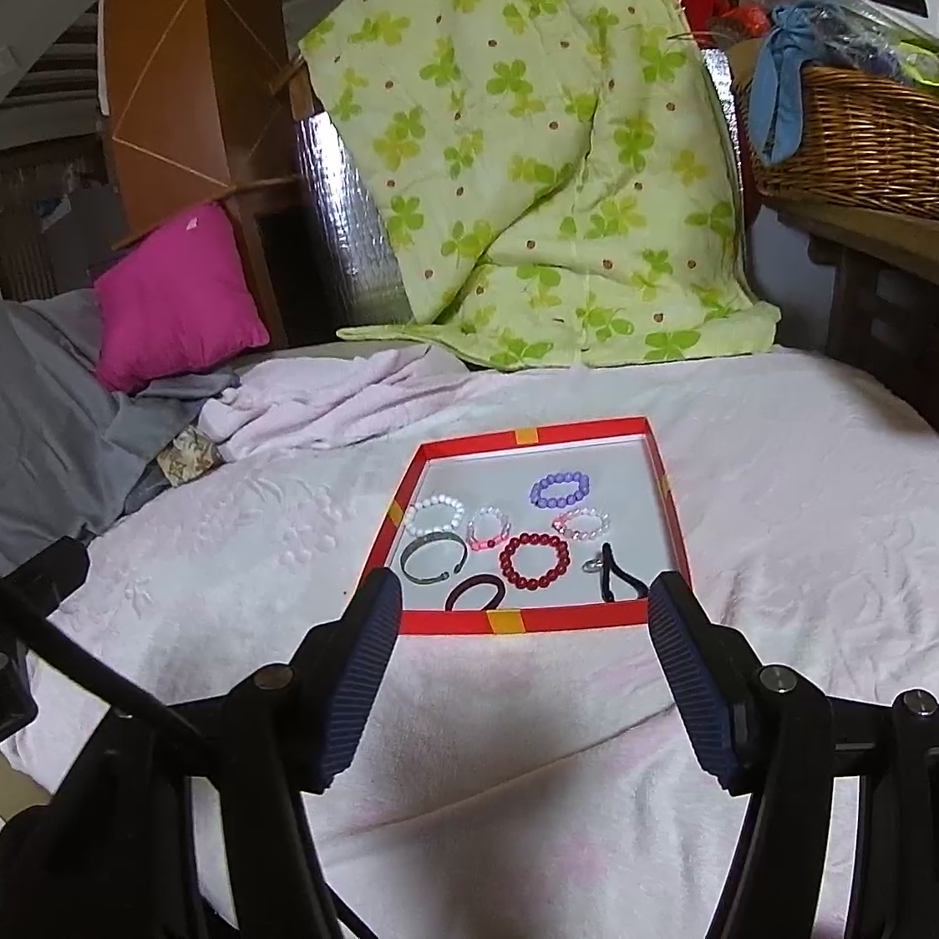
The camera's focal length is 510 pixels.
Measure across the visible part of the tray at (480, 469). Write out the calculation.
Physical size ≈ 28.0 cm
Edges: (372, 547), (676, 516)
Size in the image = √((676 - 372)² + (547 - 516)²) = 306 px
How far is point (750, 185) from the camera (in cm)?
92.4
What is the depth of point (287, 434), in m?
0.759
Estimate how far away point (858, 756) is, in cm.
5.9
